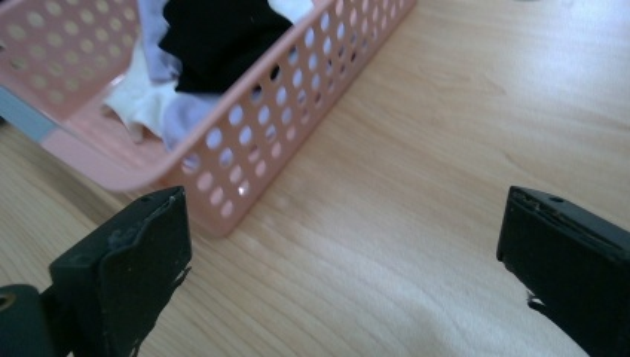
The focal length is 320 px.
1. Tell me which of the surface at column 131, row 320 and the surface at column 395, row 225 is more distant from the lens.
surface at column 395, row 225
2. Depth reading at the surface at column 31, row 18? Report lengths in m.
0.22
3. how far away is the surface at column 326, row 192 from the camera in this shot
Report lengths in m.
0.20
4. Between the surface at column 131, row 320 and the surface at column 31, row 18, what's the distance? Report lengths in m.
0.27
5. If I drew a straight line from the surface at column 520, row 37 to the surface at column 82, row 60, how long would it be? Report lengths in m.
0.34
